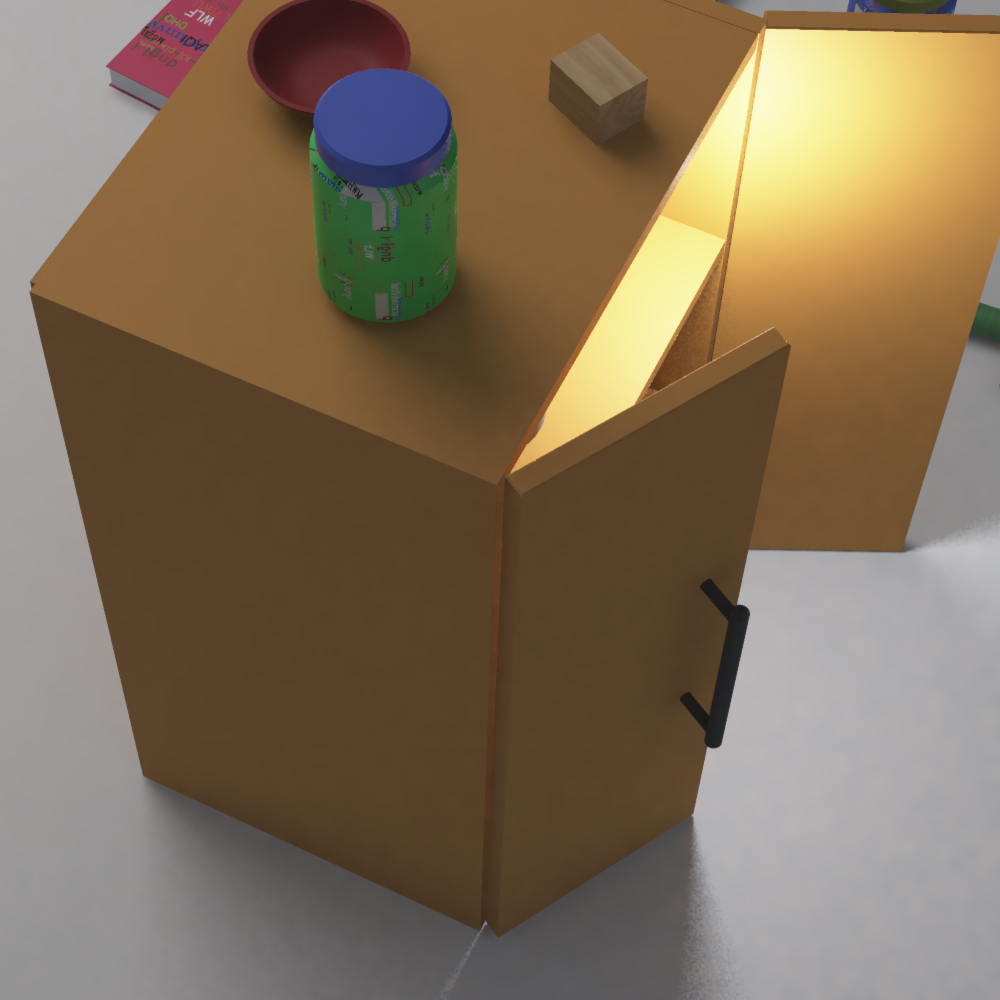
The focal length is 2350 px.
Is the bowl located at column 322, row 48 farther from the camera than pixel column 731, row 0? no
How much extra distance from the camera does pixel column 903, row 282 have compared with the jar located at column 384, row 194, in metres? 0.38m
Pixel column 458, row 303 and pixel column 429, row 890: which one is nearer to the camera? pixel column 458, row 303
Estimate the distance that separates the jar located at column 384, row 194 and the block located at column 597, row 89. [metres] 0.18m
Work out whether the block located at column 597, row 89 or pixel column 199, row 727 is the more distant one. pixel column 199, row 727
